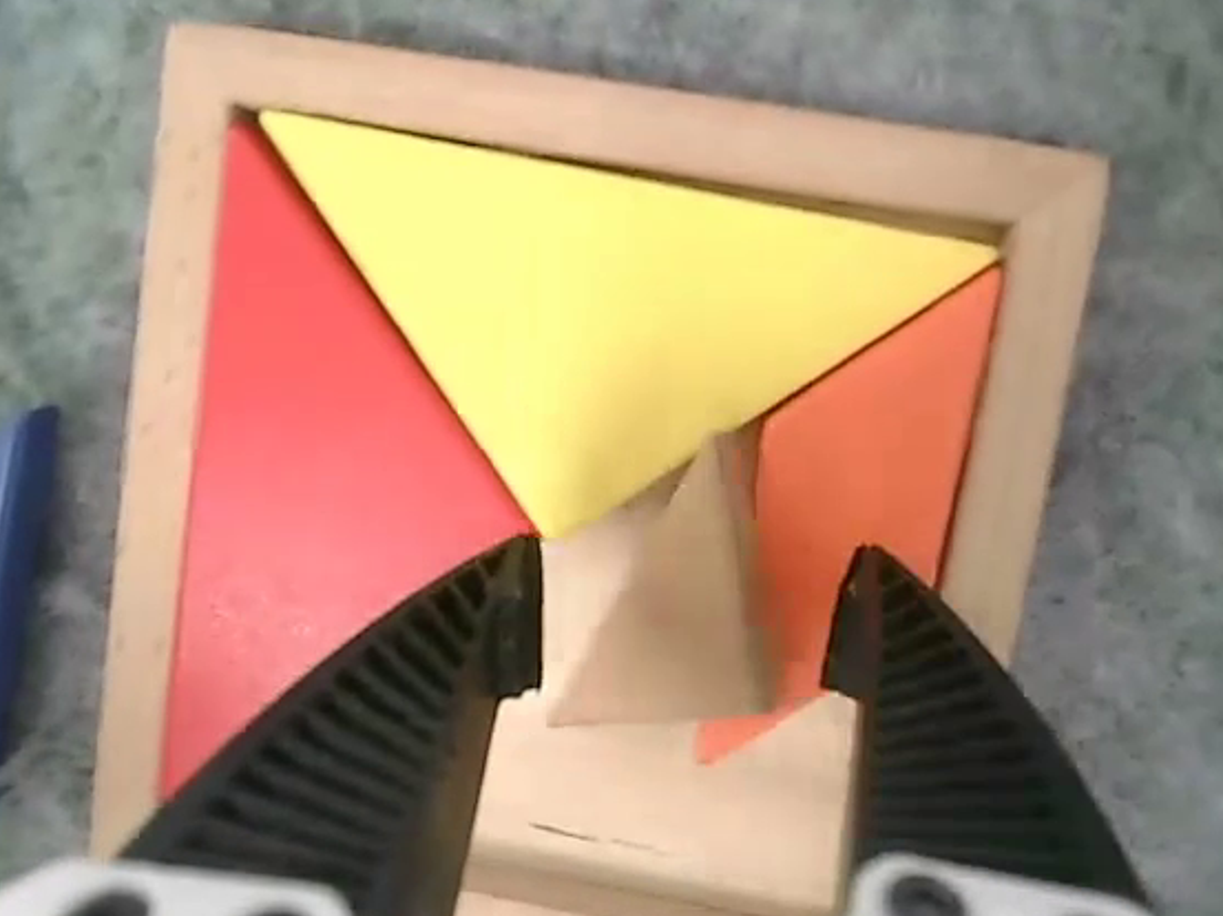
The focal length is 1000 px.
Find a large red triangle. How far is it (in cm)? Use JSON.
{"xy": [323, 459], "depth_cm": 13.8}
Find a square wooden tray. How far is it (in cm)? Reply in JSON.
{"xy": [622, 116], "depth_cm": 12.9}
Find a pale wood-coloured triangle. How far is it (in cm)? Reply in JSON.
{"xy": [655, 625], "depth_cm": 14.0}
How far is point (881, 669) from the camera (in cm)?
10.0
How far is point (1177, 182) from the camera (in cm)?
13.2
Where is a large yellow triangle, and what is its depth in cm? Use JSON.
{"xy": [600, 315], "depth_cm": 13.2}
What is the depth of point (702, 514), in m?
0.135
